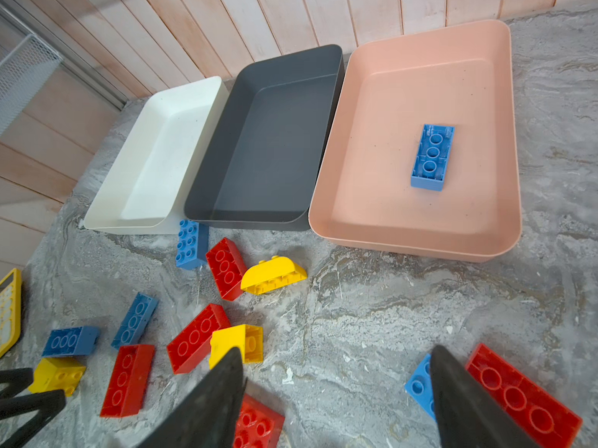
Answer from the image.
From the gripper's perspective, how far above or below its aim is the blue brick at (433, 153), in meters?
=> 0.018 up
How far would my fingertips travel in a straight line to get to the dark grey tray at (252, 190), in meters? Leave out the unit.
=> 0.301
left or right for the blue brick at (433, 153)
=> right
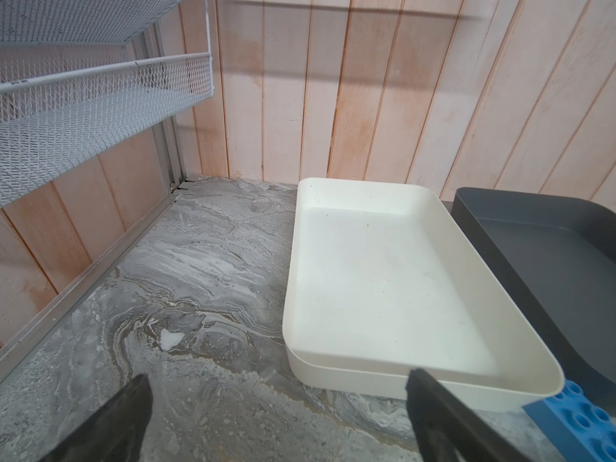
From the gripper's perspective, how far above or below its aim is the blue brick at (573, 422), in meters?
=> 0.087 down
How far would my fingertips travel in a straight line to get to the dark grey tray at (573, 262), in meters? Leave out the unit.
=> 0.419
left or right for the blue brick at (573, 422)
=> right
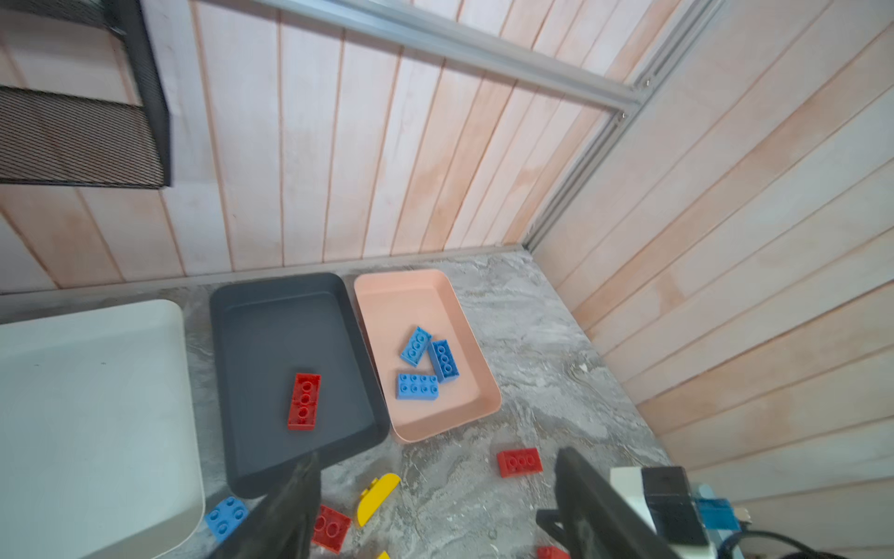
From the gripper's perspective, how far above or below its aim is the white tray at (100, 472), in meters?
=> 0.217 down
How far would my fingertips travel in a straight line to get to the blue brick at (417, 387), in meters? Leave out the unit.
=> 0.393
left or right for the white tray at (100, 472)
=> left
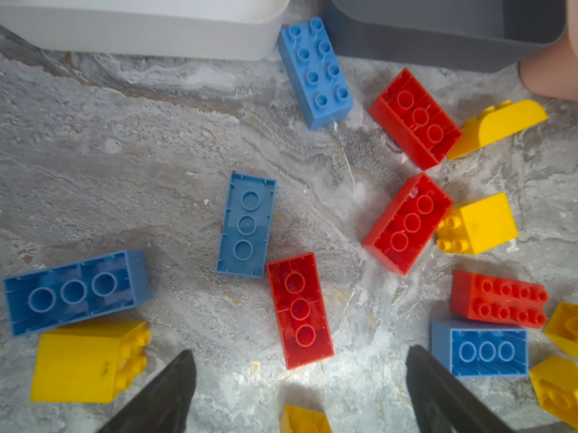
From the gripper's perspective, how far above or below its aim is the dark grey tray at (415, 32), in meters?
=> 0.122 up
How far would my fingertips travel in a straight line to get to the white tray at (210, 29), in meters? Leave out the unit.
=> 0.179
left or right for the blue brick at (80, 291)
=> left
